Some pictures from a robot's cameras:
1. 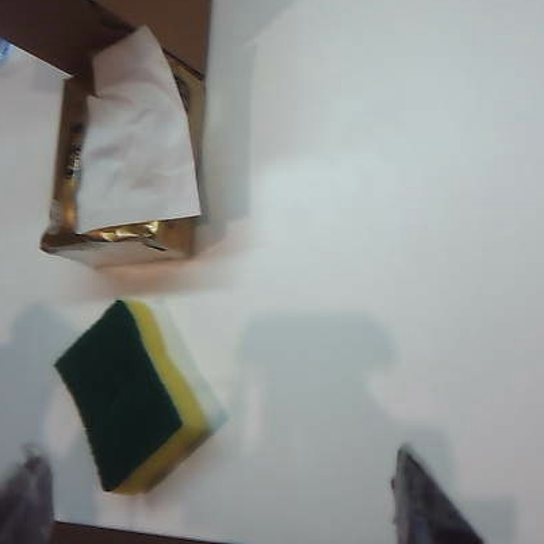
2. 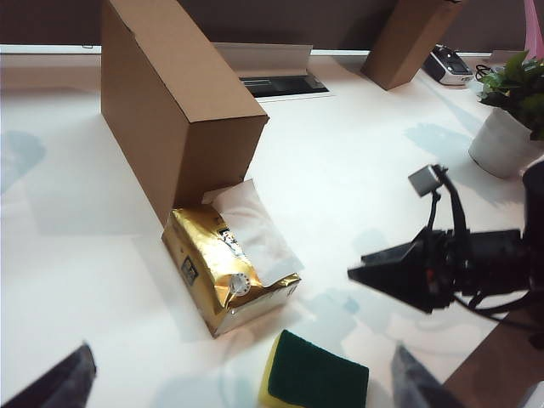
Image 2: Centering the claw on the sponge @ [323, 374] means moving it 2 in right and 10 in down.
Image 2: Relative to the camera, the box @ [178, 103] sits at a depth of 14 in.
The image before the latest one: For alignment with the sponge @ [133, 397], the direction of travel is left.
